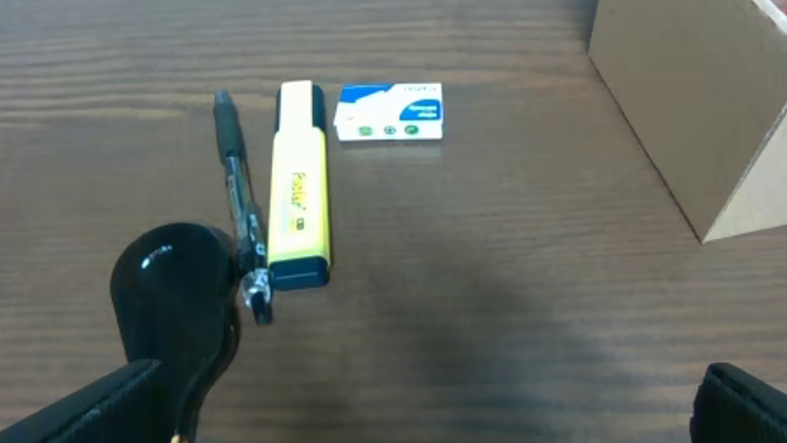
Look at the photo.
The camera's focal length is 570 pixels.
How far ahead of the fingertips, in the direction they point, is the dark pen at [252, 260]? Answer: Roughly 12.6 centimeters.
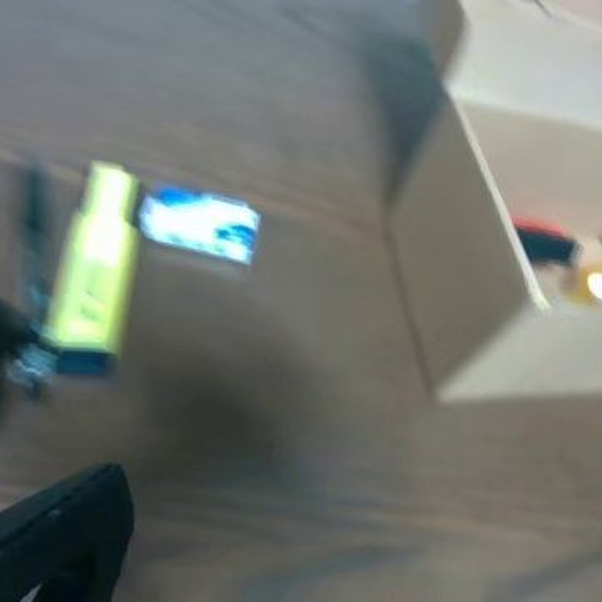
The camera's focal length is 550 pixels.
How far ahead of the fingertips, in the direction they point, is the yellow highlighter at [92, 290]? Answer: Roughly 15.2 centimeters.
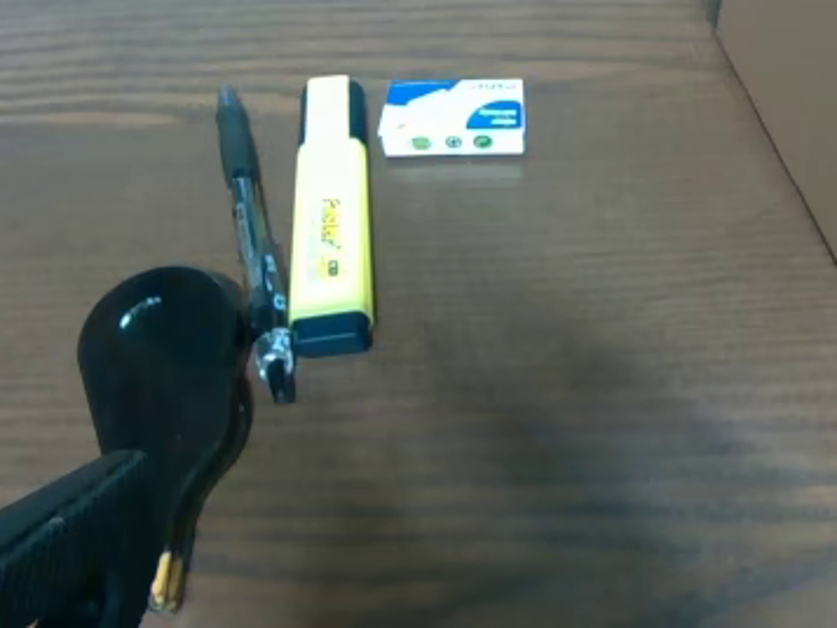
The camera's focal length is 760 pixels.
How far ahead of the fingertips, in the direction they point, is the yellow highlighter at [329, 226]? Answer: Roughly 15.3 centimeters.
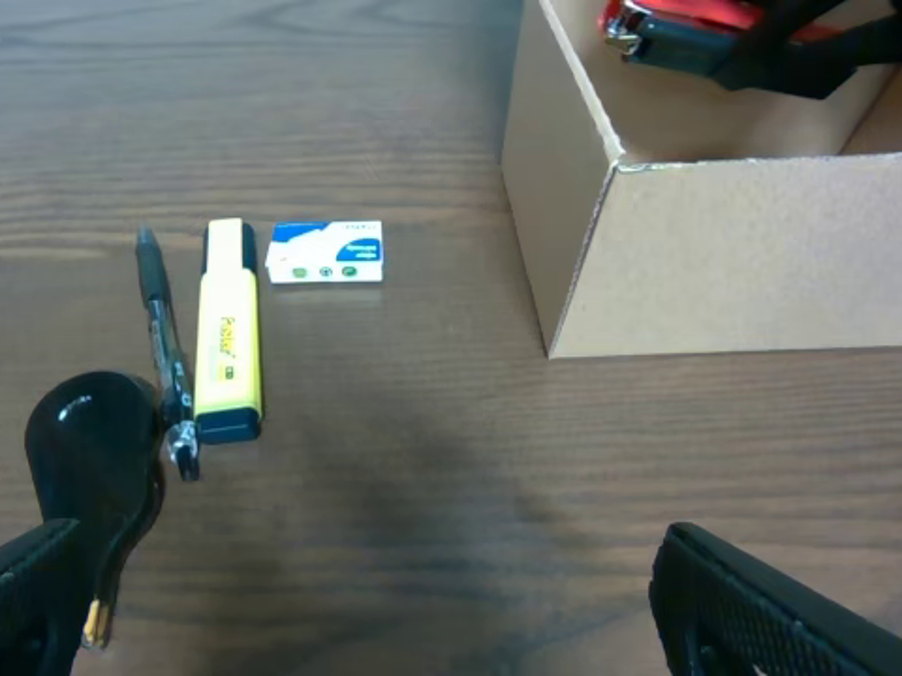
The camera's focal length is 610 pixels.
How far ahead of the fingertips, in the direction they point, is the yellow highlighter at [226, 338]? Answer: Roughly 15.3 centimeters.
